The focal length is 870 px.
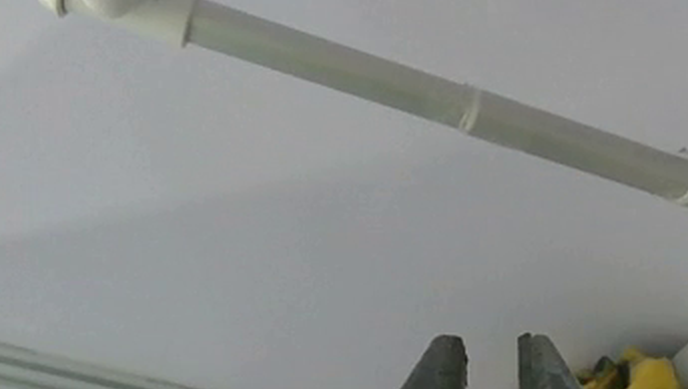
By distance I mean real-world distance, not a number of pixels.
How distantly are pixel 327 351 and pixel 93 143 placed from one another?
32.9 centimetres

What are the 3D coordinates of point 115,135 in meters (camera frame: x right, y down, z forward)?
(-0.184, -0.047, 0.766)

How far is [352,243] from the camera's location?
815mm

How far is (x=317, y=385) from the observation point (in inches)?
39.06

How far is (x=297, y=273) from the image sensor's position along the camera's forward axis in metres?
0.859

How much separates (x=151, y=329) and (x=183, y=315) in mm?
50

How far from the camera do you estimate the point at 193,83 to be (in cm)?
71.2

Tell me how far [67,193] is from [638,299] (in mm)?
535

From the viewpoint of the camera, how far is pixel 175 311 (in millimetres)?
930

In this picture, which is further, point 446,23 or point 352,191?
point 352,191

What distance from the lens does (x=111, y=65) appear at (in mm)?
714

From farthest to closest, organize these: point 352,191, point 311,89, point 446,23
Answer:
point 352,191
point 311,89
point 446,23

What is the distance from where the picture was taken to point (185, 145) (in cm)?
76.3

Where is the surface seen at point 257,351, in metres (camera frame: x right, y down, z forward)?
(-0.090, 0.172, 0.961)

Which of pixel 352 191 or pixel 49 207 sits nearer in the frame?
pixel 352 191

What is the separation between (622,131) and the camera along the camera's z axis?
0.667 m

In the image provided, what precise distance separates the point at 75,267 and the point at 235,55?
22.14 inches

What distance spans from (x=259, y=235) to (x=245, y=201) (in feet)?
0.143

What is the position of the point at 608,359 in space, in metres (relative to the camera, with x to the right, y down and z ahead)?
(0.261, 0.164, 0.820)

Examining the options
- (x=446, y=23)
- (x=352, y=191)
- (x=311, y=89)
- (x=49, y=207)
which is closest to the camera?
(x=446, y=23)

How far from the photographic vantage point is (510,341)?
0.884m

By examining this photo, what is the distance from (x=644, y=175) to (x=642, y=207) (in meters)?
0.337

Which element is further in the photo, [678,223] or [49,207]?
[49,207]
